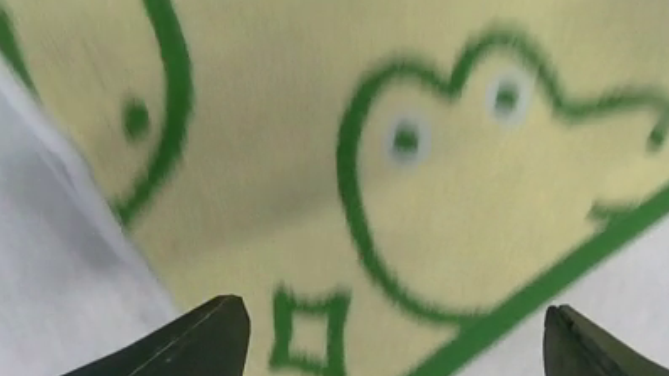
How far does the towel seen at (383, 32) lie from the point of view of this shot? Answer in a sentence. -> The estimated depth of the towel seen at (383, 32) from the camera is 23.3 centimetres.
